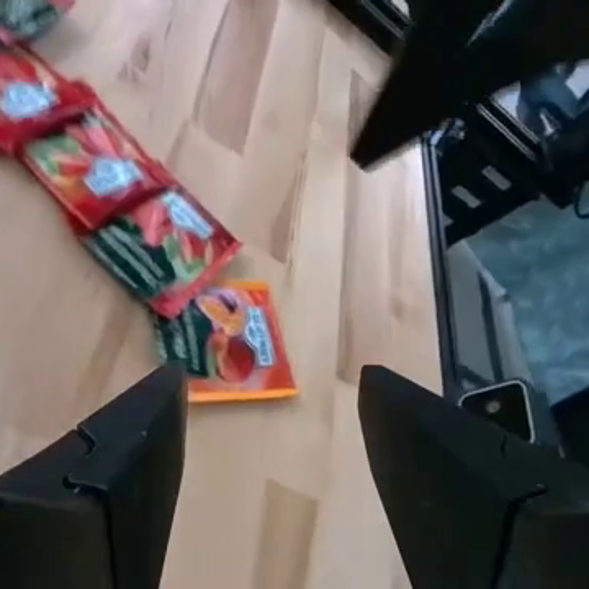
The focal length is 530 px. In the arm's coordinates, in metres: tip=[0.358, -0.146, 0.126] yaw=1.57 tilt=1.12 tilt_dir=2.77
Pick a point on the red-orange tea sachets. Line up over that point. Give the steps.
Red-orange tea sachets: at (110, 177)
Spot straight below the gripper: (64, 517)
Gap right in the image ≈ -0.015 m, ignoring height (the point only appears right of the landing spot because of the viewpoint)
Gap up in the image ≈ 0.153 m
Image right, in the arm's axes = (cos(yaw), sin(yaw)) = (cos(1.57), sin(1.57)) = (0.001, 1.000)
Image up, in the arm's axes = (-sin(yaw), cos(yaw)) = (-1.000, 0.001)
Move = gap right * image right + gap up * image up = -0.015 * (0.001, 1.000) + 0.153 * (-1.000, 0.001) = (-0.153, -0.015) m
Target = tip + move = (0.358, -0.146) + (-0.153, -0.015) = (0.205, -0.161) m
Distance to move = sqrt((-0.153)^2 + (-0.015)^2) = 0.154 m
Lined up before the move (within 0.02 m)? 0.154 >= 0.02, so no
